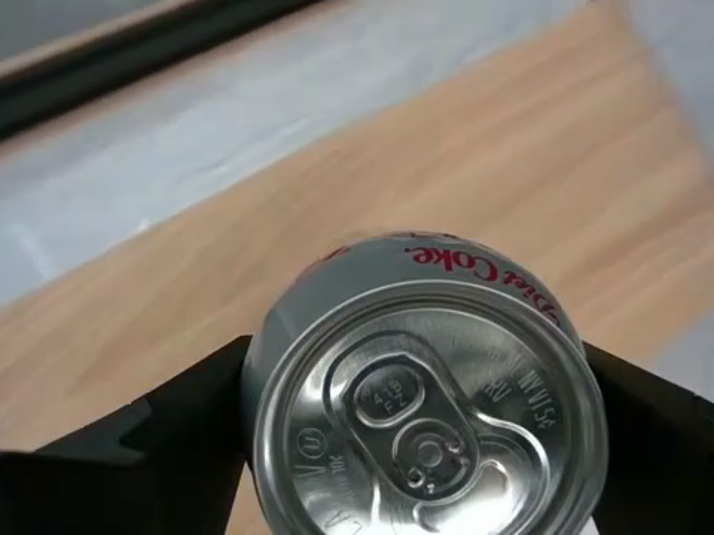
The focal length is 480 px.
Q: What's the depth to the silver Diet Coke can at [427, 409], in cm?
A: Approximately 7.6 centimeters
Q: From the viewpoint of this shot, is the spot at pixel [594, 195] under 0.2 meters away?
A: No
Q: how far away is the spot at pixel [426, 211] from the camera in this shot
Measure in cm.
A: Approximately 24.3 centimeters
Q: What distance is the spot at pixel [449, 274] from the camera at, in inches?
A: Approximately 3.0 inches
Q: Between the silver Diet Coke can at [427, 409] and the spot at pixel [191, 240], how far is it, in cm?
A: Approximately 16.8 centimeters
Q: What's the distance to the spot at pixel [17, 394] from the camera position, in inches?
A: Approximately 7.4 inches
